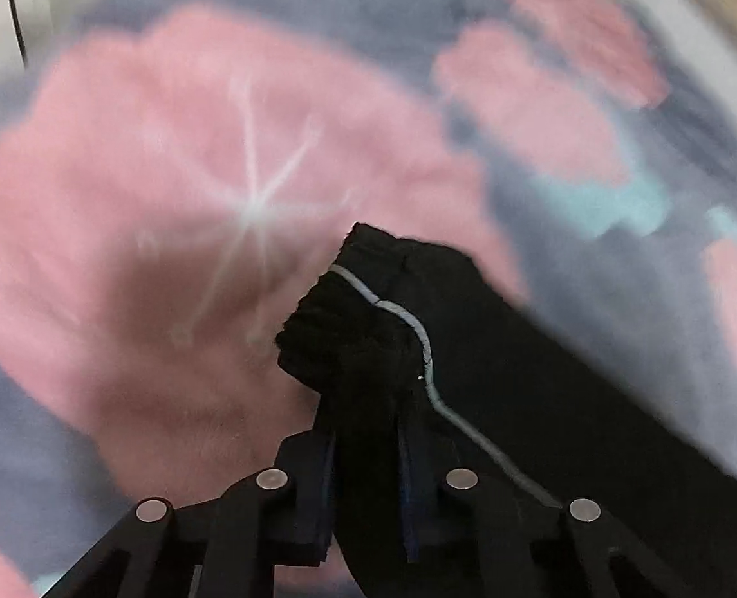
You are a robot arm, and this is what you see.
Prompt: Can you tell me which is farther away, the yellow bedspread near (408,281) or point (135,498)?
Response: This image doesn't seem to have a yellow bedspread in it.

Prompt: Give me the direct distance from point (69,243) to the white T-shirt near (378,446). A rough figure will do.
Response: I can't tell, because I don't see any white T-shirt.

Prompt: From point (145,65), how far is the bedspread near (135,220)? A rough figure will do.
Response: distance from point (145,65) to the bedspread near (135,220) is roughly 10 centimeters

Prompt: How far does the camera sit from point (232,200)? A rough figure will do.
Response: The camera's distance to point (232,200) comes out to 17 centimeters.

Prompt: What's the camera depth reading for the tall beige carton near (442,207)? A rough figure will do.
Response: I don't see the tall beige carton anywhere in the frame.

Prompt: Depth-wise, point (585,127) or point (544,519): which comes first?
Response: Depth-wise, of point (585,127) and point (544,519), the nearer is point (544,519).

